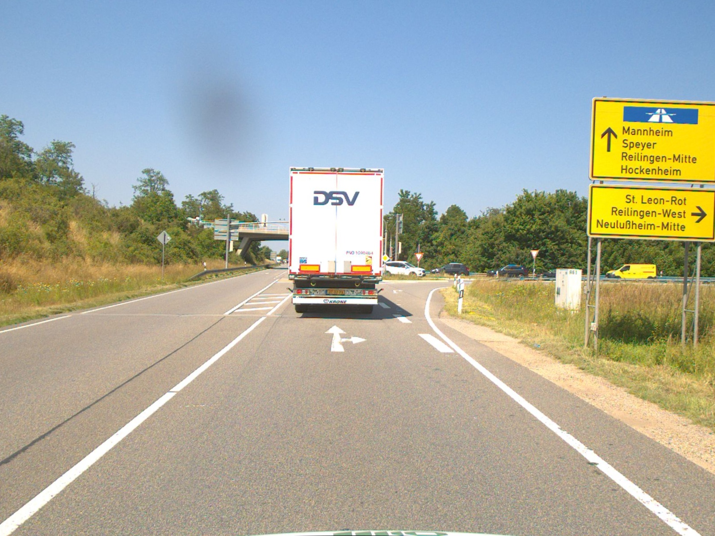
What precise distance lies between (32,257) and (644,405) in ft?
119

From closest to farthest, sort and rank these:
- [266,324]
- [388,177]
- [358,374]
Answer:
[358,374] < [266,324] < [388,177]

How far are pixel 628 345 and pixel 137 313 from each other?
45.2ft

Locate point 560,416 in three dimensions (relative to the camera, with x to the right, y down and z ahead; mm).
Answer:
(2051, 1435, 7305)

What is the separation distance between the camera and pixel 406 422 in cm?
695

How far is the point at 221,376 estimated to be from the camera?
31.4 ft

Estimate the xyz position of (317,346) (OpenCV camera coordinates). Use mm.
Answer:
(-741, 1390, 13358)

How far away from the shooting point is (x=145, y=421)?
6875 millimetres

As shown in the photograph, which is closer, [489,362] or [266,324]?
[489,362]

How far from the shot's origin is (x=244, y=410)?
7.54 metres

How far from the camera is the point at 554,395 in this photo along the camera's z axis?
8441mm

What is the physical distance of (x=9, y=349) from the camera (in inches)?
486

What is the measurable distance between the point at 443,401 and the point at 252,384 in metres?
2.45

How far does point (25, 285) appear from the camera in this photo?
3058 cm

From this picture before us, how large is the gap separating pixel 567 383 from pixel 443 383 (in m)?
2.09

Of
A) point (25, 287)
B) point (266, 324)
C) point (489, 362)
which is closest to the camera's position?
point (489, 362)

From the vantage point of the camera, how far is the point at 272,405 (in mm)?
7694

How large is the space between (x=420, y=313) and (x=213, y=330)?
27.6 feet

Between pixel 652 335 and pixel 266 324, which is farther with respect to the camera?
pixel 266 324

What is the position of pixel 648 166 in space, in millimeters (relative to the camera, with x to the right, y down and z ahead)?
(5182, -1718, 12893)

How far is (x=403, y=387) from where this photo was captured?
889 cm

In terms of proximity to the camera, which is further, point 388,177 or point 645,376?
point 388,177

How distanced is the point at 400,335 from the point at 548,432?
8.65 metres
